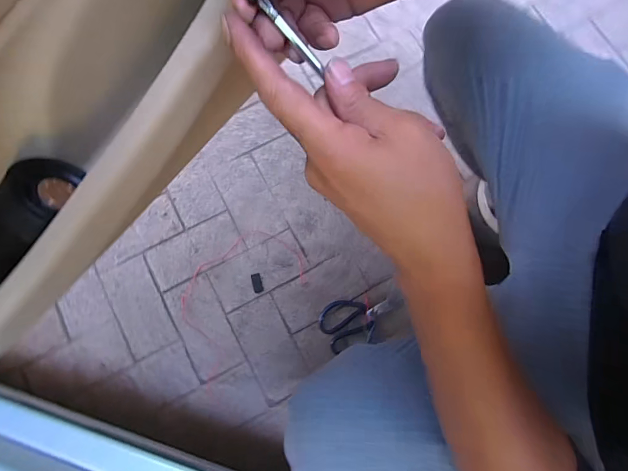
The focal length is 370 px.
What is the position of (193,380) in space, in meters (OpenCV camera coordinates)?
(-0.241, 0.290, 0.732)

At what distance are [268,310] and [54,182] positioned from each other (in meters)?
0.535

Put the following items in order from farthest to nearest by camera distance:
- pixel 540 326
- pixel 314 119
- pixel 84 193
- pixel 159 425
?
1. pixel 159 425
2. pixel 540 326
3. pixel 84 193
4. pixel 314 119

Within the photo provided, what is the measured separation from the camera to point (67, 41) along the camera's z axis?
0.238 metres

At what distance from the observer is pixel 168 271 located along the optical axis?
2.550ft

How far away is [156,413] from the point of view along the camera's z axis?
2.311 feet

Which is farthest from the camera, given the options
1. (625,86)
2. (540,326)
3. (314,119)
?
(625,86)

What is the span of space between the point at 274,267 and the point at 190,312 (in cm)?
19.6

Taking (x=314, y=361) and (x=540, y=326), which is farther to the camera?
(x=314, y=361)

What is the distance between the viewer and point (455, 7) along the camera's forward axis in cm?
47.6

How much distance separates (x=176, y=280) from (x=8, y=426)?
35.3cm

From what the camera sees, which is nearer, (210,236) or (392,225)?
(392,225)

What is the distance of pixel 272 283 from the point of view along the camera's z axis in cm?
77.1

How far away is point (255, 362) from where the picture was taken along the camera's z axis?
0.741 meters

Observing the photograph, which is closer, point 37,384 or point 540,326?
point 540,326

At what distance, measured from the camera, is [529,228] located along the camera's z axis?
411 mm

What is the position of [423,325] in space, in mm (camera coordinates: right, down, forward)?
(67, 55, 225)

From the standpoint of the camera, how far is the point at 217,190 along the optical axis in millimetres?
814

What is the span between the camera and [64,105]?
27.1 centimetres

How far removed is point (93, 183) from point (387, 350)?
328mm

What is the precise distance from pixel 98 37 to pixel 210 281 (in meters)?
0.577

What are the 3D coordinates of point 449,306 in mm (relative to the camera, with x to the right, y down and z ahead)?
(78, 41, 213)

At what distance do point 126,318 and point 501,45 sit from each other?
808 millimetres
